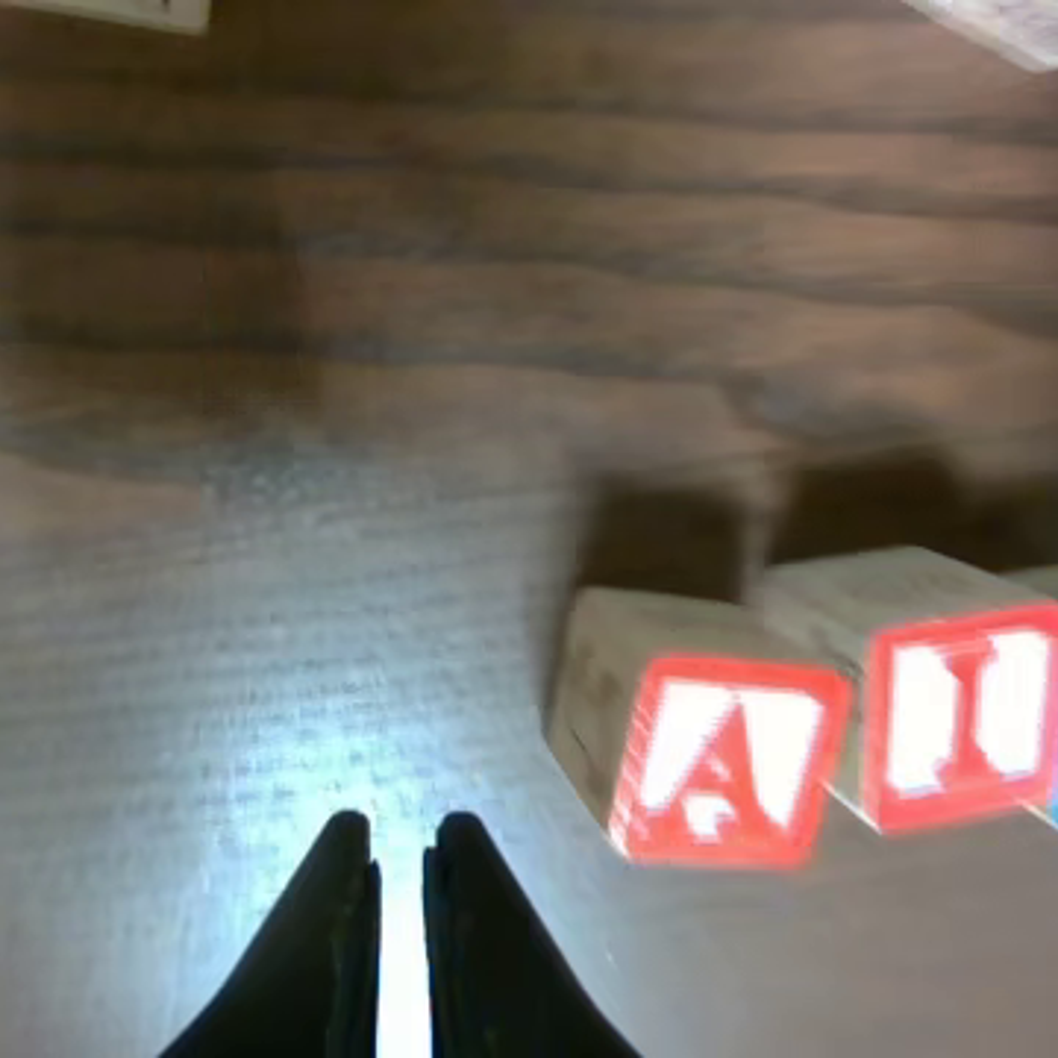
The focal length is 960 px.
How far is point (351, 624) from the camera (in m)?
0.15
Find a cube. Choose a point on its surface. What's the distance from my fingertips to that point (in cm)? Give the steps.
Where the fingertips would meet: pixel (385, 867), depth ≈ 9.5 cm
Cube: pixel (697, 706), depth ≈ 12.6 cm
Ahead = object depth - fingertip depth = 12.6 - 9.5 = 3.1 cm
Right of the fingertips ≈ 4.1 cm
Down from the fingertips ≈ -1.0 cm
Straight-line distance = sqrt(ahead^2 + right^2 + down^2) = sqrt(3.1^2 + 4.1^2 + (-1.0)^2) = 5.2 cm
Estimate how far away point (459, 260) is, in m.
0.14
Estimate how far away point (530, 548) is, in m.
0.15
